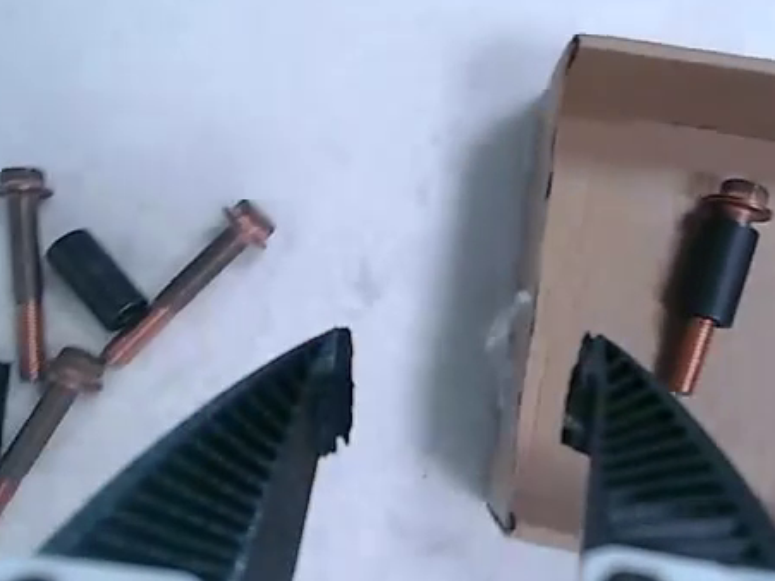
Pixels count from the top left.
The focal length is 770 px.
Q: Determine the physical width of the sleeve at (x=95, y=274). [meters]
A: Around 0.016 m
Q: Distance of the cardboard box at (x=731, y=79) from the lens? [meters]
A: Around 0.234 m
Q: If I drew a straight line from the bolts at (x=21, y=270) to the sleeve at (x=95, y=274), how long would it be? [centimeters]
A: Around 2.9 cm
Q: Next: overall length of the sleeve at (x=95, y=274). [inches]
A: Around 1.4 in
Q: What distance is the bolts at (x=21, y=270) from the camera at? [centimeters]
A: Around 26.3 cm
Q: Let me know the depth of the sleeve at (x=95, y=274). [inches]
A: Around 10.1 in
